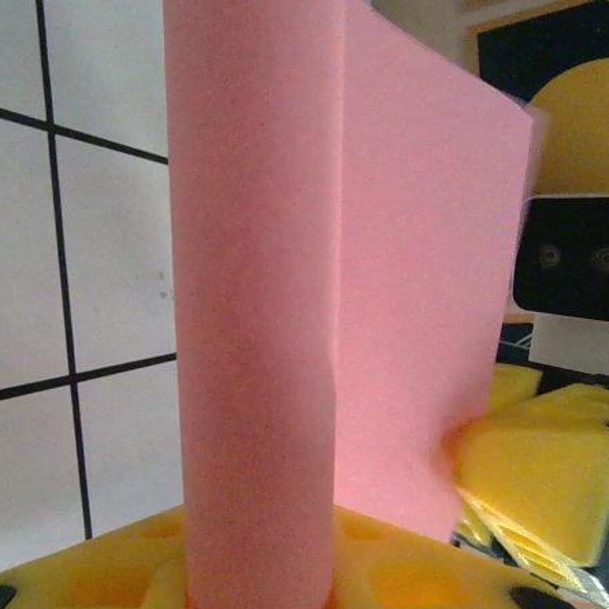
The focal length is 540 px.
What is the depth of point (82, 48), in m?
0.23
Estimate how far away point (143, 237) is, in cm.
26.0
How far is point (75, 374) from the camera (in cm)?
22.0
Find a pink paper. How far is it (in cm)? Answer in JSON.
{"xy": [252, 67], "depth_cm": 5.0}
